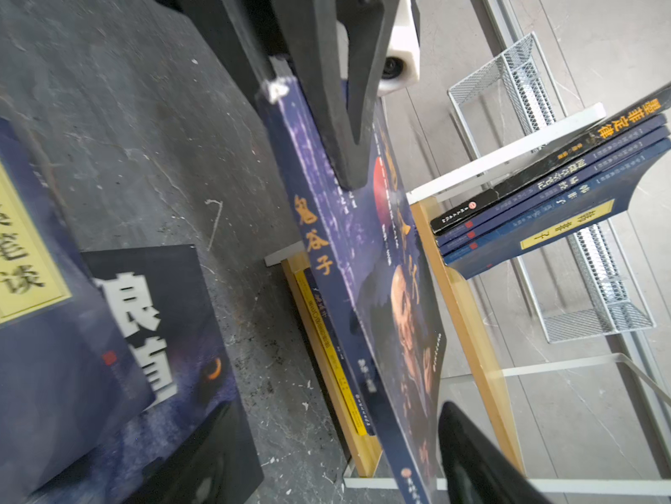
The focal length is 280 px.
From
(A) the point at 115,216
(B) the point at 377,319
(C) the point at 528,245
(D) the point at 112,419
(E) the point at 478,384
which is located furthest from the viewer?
(C) the point at 528,245

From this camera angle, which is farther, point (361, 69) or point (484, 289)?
point (484, 289)

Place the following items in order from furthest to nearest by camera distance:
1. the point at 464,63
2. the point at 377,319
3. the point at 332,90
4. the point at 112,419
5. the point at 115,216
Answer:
the point at 464,63 → the point at 115,216 → the point at 112,419 → the point at 377,319 → the point at 332,90

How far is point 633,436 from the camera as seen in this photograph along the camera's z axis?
51.6 centimetres

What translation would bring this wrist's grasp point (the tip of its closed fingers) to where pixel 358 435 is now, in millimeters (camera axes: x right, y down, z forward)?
(26, 166, 261)

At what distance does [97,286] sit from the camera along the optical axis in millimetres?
197

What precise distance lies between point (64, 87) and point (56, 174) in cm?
7.9

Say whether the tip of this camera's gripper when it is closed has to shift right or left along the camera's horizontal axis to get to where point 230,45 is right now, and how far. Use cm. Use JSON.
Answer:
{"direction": "left", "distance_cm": 3.2}

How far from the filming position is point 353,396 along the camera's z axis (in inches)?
13.78

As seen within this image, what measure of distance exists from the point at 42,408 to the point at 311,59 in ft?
0.671

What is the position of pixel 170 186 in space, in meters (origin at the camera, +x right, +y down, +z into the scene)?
(-0.167, -0.062, 0.291)

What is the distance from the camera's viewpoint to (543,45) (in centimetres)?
50.2

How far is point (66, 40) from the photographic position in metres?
0.251

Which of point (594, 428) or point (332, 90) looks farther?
point (594, 428)

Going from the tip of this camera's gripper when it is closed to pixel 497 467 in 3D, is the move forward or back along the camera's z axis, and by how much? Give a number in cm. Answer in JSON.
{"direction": "back", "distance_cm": 3.2}

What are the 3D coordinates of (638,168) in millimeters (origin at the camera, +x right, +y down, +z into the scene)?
(244, -63, 222)

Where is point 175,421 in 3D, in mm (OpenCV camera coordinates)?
(-119, 117, 211)

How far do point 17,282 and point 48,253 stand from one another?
2.0 cm

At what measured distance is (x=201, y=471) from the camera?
0.071 m

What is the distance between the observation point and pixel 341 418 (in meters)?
0.353

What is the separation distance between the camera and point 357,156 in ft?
0.348

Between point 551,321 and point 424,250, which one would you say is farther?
point 551,321

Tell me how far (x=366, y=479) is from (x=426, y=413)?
0.274 m

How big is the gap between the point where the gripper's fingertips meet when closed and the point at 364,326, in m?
0.028

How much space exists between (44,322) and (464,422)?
214 millimetres

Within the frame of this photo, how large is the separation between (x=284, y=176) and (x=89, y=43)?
0.318m

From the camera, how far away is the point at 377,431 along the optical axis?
0.103 m
